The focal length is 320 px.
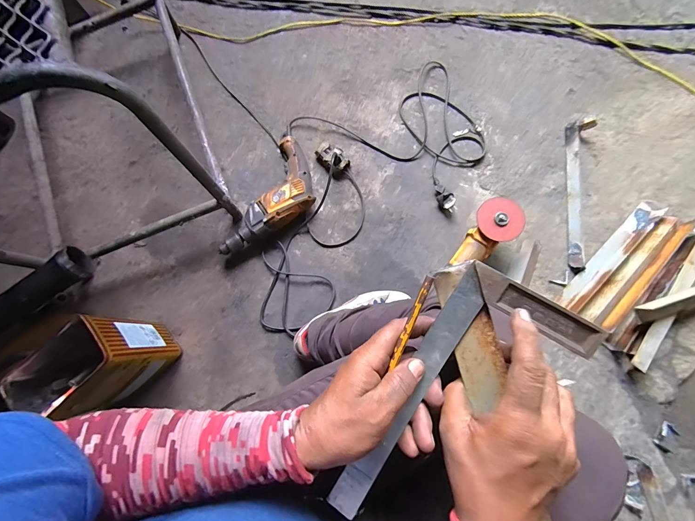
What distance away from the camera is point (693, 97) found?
0.940 m

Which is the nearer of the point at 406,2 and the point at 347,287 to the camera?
the point at 347,287

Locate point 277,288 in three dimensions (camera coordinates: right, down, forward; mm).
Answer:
(-175, 69, 786)

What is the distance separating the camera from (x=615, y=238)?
81.4 centimetres

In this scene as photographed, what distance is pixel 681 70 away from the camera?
95.3 cm

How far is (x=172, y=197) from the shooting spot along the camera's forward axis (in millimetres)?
865

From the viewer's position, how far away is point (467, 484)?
9.28 inches

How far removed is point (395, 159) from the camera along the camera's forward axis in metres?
0.869

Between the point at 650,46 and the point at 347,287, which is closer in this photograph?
the point at 347,287

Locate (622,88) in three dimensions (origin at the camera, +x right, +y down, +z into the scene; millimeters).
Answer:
(771, -481, 935)

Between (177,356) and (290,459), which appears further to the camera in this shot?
(177,356)

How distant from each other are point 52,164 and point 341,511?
1.164 m

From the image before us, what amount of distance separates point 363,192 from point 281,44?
0.539 metres

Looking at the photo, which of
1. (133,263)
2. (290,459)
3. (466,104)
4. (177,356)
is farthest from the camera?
(466,104)

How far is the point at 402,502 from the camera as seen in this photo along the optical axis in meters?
0.354

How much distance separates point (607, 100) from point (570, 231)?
0.426 meters

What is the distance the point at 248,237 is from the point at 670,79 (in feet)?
4.114

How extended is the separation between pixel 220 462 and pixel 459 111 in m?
0.963

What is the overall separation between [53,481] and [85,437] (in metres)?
0.051

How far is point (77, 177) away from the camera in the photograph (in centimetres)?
87.9

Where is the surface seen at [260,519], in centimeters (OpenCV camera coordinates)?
(-7.3, 21.5, 25.9)

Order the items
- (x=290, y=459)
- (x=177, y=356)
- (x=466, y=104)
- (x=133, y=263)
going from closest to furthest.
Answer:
(x=290, y=459) → (x=177, y=356) → (x=133, y=263) → (x=466, y=104)

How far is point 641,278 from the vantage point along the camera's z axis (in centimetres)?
78.0
